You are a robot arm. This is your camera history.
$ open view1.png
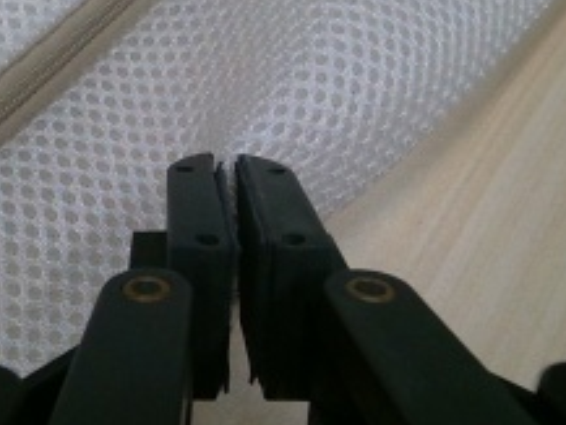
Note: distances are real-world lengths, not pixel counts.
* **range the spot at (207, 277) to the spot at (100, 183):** 37 mm.
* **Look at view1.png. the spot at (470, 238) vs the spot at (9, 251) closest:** The spot at (9, 251).
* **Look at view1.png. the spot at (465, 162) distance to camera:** 155 mm.
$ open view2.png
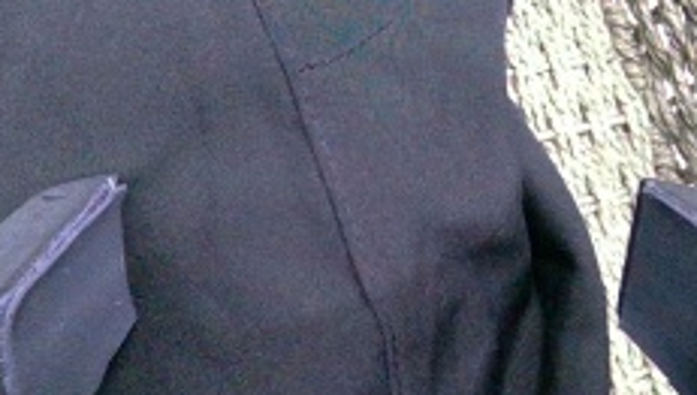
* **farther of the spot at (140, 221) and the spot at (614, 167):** The spot at (614, 167).
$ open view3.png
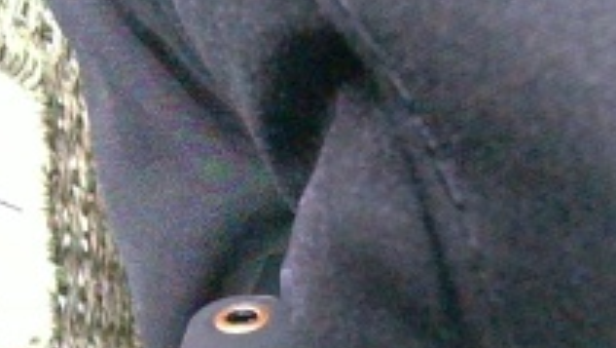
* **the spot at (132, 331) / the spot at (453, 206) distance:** 222 mm.
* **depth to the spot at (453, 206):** 53 mm.
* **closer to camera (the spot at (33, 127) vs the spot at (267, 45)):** The spot at (267, 45).
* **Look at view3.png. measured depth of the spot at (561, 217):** 50 mm.
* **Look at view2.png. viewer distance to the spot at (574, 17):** 217 mm.
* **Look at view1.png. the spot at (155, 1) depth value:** 121 mm.
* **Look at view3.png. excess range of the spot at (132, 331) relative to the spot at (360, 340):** 193 mm.
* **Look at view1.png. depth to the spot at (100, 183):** 103 mm.
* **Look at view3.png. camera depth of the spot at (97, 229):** 240 mm.
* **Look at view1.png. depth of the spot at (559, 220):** 159 mm.
